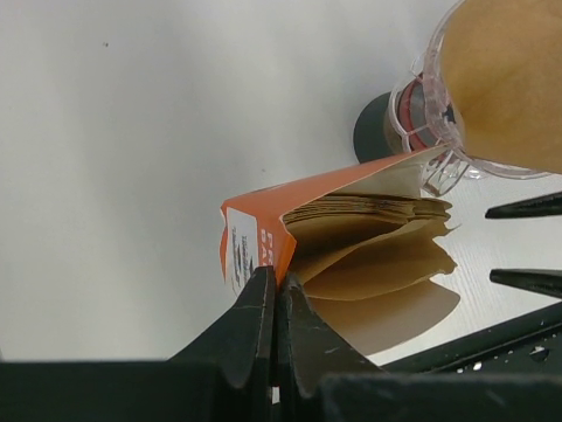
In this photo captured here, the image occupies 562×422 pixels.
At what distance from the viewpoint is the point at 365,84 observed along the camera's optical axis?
449mm

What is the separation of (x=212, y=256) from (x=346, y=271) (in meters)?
0.27

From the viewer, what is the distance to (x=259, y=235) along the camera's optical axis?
15.2cm

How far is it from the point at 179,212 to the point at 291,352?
0.37 meters

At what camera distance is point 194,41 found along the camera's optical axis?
43.8cm

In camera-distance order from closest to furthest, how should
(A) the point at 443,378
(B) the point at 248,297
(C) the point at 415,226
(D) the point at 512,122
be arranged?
(A) the point at 443,378 → (B) the point at 248,297 → (C) the point at 415,226 → (D) the point at 512,122

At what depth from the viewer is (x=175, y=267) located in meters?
0.43

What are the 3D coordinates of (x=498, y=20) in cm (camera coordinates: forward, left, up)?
(22.8, -10.7, 9.4)

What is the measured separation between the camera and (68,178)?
42.8 centimetres

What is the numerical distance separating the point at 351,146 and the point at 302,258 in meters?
0.30

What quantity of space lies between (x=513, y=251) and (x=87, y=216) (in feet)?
1.37

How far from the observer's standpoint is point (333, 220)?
0.556 ft

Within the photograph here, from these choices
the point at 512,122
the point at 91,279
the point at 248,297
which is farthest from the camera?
the point at 91,279

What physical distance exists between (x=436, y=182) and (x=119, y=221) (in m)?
0.30

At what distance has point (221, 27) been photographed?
0.44 metres

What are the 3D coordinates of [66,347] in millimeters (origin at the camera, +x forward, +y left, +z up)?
(426, 206, -131)

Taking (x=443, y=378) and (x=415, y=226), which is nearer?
(x=443, y=378)

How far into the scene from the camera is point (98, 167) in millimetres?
430

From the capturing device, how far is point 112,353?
1.410 feet

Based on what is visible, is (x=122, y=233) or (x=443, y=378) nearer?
(x=443, y=378)

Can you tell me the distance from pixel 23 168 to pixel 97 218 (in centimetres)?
8.3

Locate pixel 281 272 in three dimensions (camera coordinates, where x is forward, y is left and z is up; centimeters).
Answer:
(13.1, 0.0, -1.8)

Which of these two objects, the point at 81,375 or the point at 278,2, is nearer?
the point at 81,375
